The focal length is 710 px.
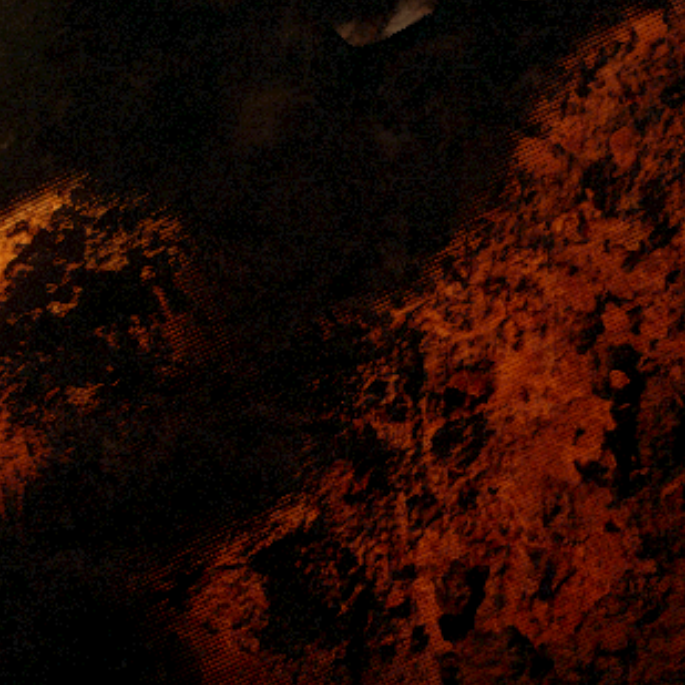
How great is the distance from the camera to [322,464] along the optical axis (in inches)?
53.3

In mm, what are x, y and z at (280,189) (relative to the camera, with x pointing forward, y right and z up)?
(1590, -140, 337)

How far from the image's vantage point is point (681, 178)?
1.25 m

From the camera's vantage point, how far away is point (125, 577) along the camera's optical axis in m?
1.32

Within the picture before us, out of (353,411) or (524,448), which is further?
(353,411)

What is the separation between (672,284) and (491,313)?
12.2 inches

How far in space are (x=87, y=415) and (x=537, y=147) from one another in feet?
3.42

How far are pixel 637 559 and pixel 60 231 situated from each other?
52.4 inches

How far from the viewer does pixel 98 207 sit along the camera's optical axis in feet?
5.23

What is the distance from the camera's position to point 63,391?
4.74 ft

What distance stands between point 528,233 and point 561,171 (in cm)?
13

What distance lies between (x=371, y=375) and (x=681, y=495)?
0.57 meters

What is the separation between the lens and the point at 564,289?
4.28 feet

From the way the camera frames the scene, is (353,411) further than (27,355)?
No

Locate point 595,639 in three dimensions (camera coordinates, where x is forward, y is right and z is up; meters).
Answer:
(1.09, 0.39, -0.46)

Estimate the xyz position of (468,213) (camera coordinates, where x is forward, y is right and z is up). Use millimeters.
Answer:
(1427, 249, 252)

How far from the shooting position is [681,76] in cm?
129

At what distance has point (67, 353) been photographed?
1.49 m

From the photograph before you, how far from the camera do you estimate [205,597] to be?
1.28m

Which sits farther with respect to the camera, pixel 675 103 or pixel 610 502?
pixel 675 103

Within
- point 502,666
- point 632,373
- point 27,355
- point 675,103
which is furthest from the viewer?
point 27,355

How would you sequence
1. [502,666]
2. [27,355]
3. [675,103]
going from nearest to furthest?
[502,666] < [675,103] < [27,355]

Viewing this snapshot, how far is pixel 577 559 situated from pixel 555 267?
511 mm
